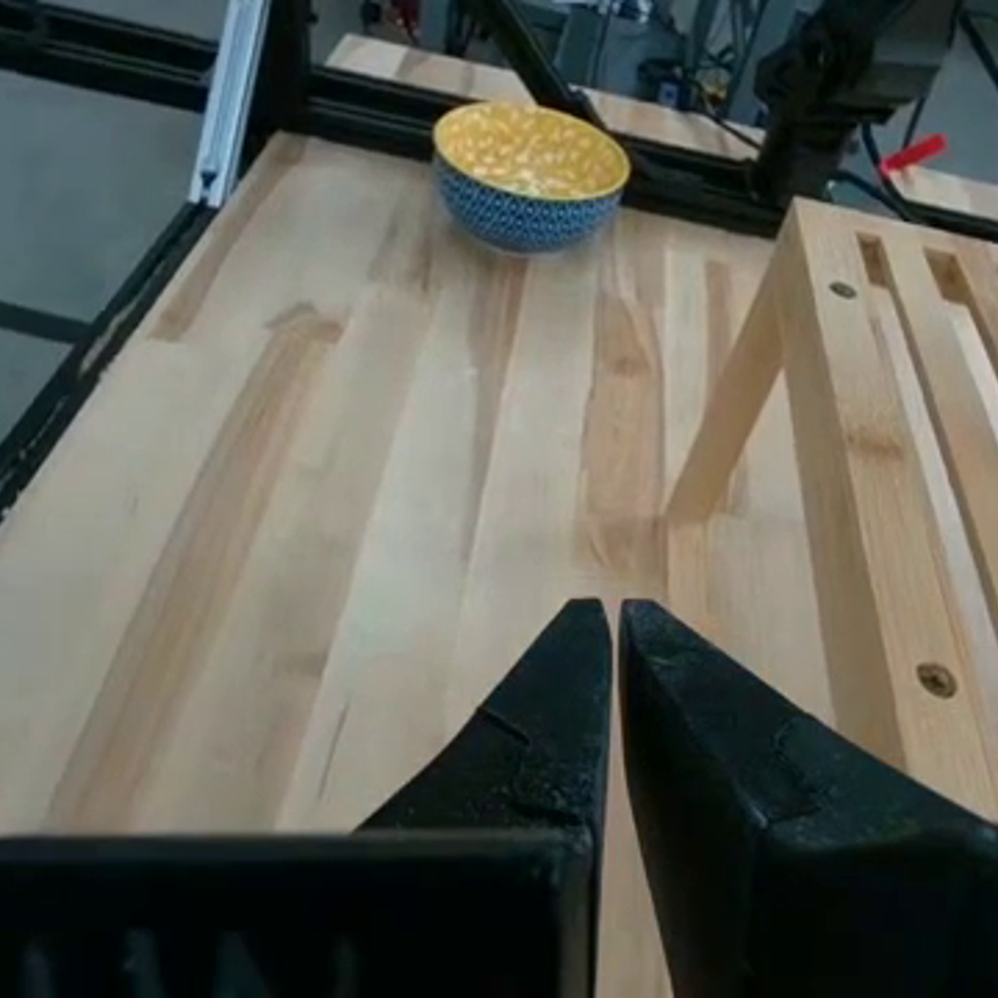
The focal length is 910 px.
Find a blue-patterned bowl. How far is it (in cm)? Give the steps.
Position in the image: (533, 170)
Endpoints: (436, 177), (625, 177)
Apparent span = 625 - 436 = 189 px
Real span ≈ 11.7 cm
Distance from the camera = focal length * real span / apparent span = 910 * 11.7 / 189 = 56.3 cm
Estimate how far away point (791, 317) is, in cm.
28.9
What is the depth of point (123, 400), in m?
0.419
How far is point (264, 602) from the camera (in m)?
0.359
